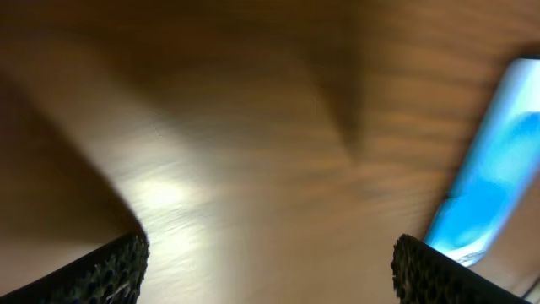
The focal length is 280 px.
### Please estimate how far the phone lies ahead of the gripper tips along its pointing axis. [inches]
3.1 inches

